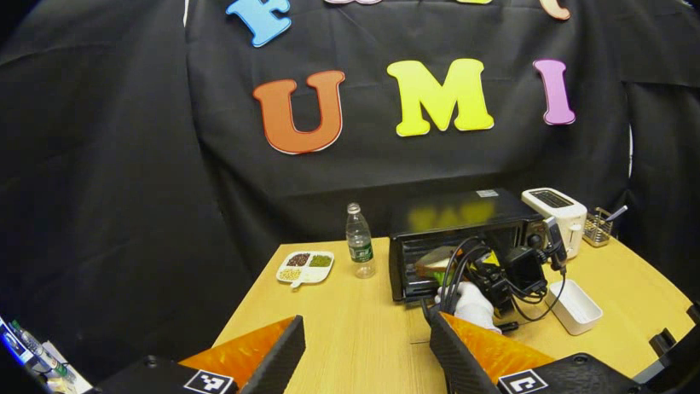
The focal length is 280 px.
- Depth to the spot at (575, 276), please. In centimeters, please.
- Estimated at 46.0 centimeters.
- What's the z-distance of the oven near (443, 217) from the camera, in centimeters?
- Estimated at 53.8 centimeters.
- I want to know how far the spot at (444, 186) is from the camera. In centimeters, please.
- It's 84.3 centimeters away.
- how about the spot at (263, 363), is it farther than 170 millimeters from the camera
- no
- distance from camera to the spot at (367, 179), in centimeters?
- Maybe 86.3 centimeters.
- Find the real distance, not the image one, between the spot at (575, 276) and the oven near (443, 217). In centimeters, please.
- approx 39.2 centimeters
